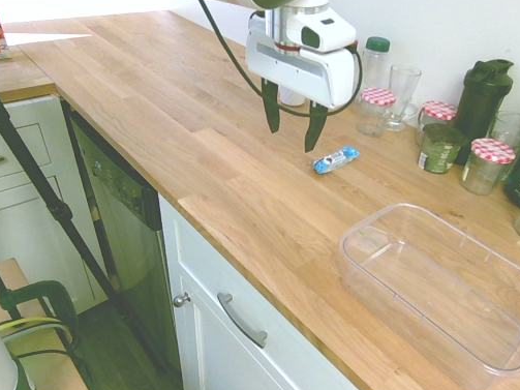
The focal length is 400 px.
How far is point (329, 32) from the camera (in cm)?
51.1
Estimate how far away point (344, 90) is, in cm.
55.1
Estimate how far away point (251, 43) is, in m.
0.627
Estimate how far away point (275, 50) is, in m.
0.597
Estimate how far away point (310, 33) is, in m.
0.512
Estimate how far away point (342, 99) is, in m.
0.557
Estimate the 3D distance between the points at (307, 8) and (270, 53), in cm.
10.9
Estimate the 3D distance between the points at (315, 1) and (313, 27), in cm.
3.5
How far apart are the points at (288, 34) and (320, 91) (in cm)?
8.5
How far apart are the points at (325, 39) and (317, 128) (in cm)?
15.1
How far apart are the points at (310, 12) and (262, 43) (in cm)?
11.7
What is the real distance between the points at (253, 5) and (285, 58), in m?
0.138
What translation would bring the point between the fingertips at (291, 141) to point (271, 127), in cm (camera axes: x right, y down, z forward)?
-3.4, -2.4, 0.9
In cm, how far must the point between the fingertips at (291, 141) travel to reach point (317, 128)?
7.2
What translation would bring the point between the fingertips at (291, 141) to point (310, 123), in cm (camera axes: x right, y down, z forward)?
3.0, -1.6, -6.9
